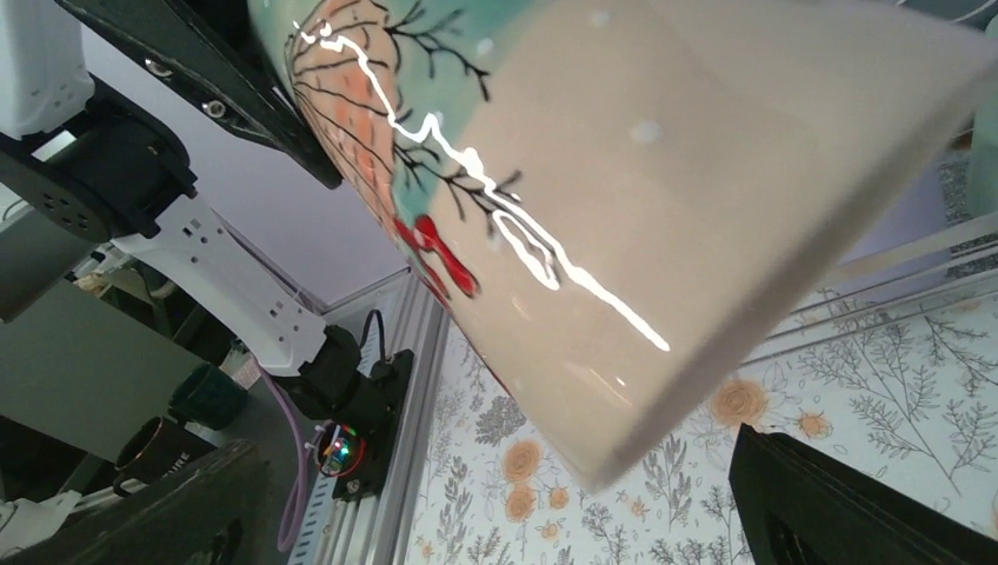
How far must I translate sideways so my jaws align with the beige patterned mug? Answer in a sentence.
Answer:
It comes to 1.2 centimeters to the right.
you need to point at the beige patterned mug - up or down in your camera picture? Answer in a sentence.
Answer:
It's up.
